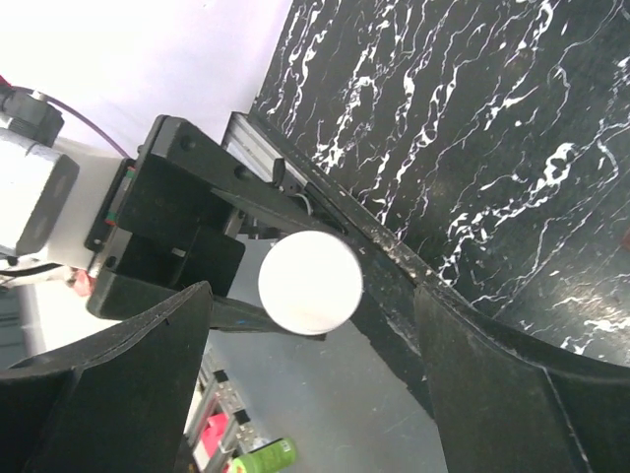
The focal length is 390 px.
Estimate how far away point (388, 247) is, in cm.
55.3
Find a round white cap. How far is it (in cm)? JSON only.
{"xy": [311, 278], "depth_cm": 17.2}
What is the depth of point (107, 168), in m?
0.185
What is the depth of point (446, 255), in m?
0.482
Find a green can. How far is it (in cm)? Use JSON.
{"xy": [277, 455], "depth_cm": 68.8}
